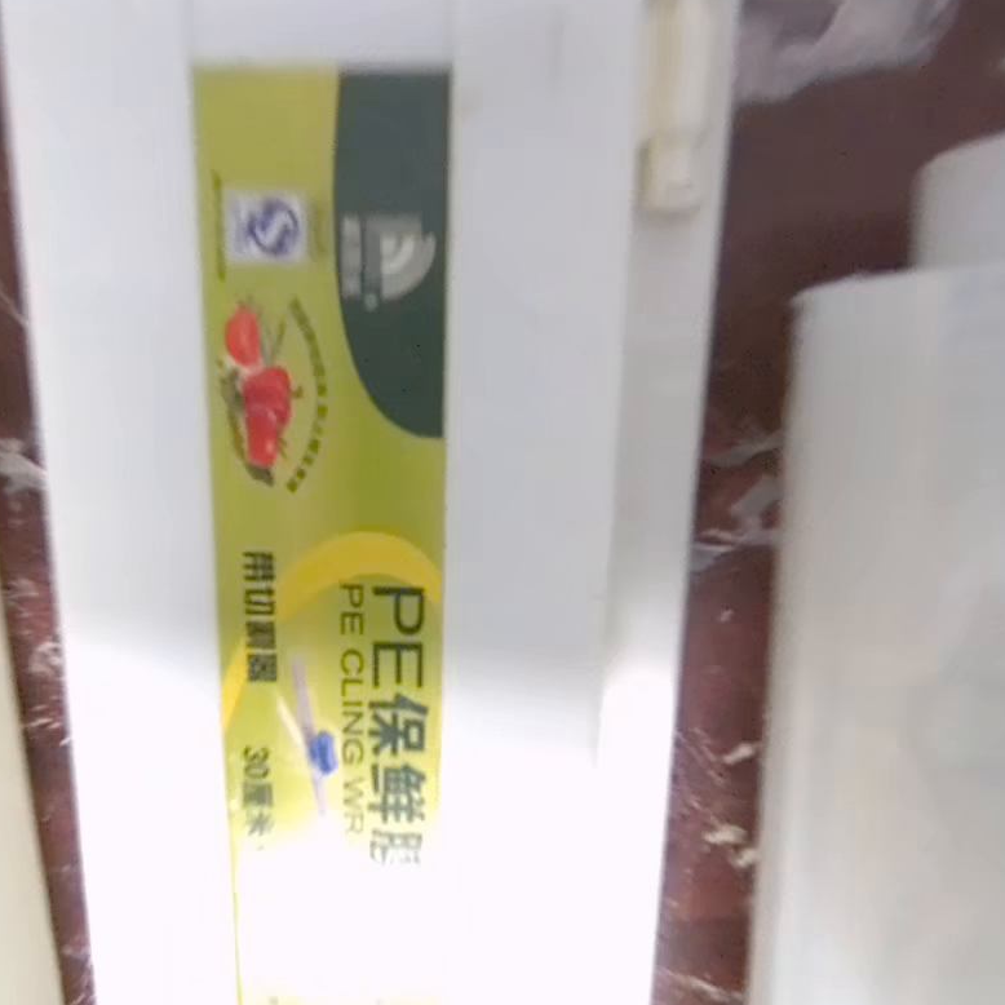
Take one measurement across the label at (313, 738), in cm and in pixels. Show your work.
Real size: about 2.8 cm
Edge pixels: (224, 738), (439, 738)
Size in pixels = 439 - 224 = 215 px
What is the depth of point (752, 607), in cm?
14.7
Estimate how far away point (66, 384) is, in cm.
10.2
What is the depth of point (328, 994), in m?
0.124
